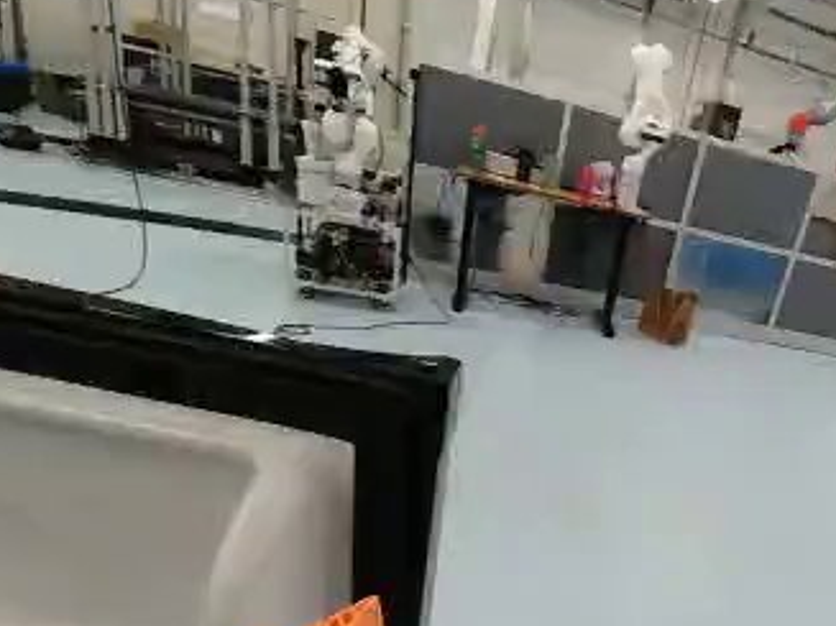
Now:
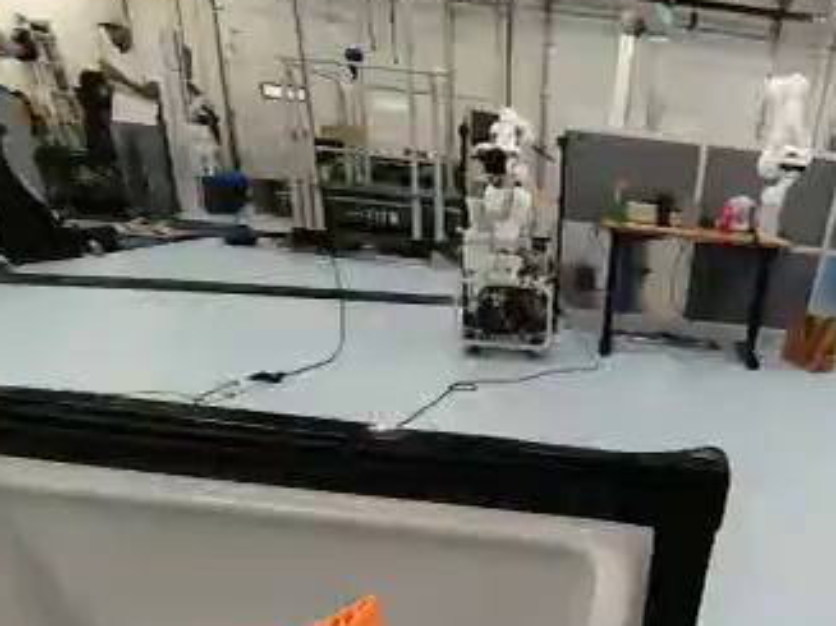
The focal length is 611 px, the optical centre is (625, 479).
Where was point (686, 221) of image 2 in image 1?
[547, 179]
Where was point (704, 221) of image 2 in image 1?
[565, 182]
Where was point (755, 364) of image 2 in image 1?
[611, 333]
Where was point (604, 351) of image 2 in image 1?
[457, 307]
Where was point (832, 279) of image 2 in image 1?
[688, 257]
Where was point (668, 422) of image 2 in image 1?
[518, 382]
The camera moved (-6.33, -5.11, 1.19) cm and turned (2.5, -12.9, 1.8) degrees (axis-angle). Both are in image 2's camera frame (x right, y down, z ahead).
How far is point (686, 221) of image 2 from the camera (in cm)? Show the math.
Same point in image 1: (547, 179)
Lens distortion: small
Without the rotation = (547, 179) rotated by (-2.5, 12.9, -1.8) degrees = (677, 213)
Parallax in x = 677 - 686 = -9 px, too small to triangulate
Depth ~ 382.2 cm
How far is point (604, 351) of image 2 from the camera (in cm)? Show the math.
Same point in image 1: (457, 307)
Lens distortion: small
Without the rotation = (457, 307) rotated by (-2.5, 12.9, -1.8) degrees = (595, 344)
Parallax in x = 595 - 604 = -9 px, too small to triangulate
Depth ~ 371.9 cm
